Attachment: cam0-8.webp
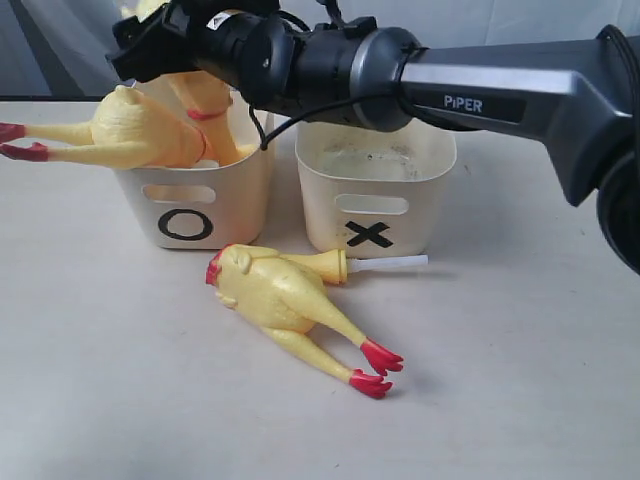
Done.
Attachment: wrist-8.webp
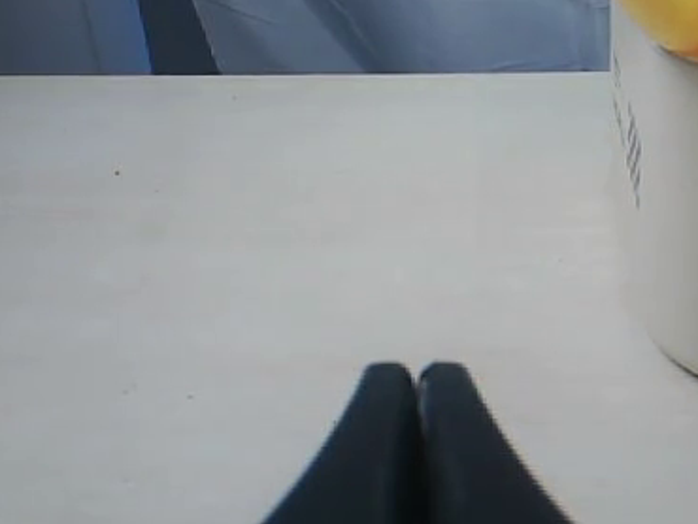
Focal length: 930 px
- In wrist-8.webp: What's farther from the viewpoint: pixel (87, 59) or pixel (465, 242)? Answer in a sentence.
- When pixel (87, 59) and pixel (465, 242) are compared by camera distance, the farther is pixel (87, 59).
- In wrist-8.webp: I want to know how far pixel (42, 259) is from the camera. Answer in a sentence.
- Pixel (42, 259) sits 52.4 centimetres from the camera.
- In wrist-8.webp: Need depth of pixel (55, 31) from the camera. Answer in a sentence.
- The estimated depth of pixel (55, 31) from the camera is 110.3 centimetres.
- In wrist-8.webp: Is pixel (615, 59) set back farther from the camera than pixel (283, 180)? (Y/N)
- N
